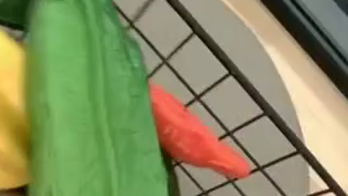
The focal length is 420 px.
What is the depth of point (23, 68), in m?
0.196
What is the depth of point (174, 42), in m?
0.364
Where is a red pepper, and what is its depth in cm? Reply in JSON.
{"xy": [194, 139], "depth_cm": 22.5}
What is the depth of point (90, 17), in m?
0.180
